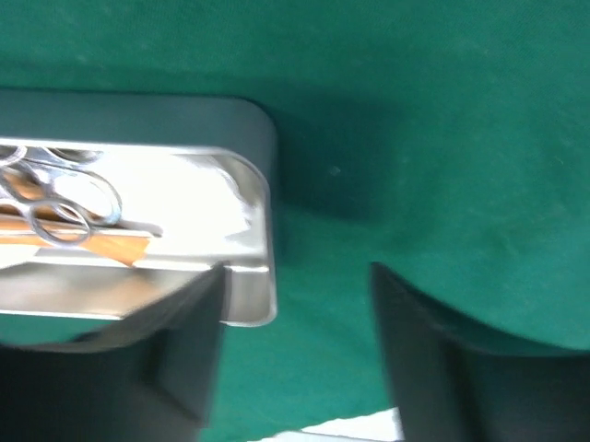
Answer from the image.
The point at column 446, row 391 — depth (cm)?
8.3 centimeters

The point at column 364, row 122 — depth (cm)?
11.4 centimeters

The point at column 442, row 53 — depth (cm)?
9.9 centimeters

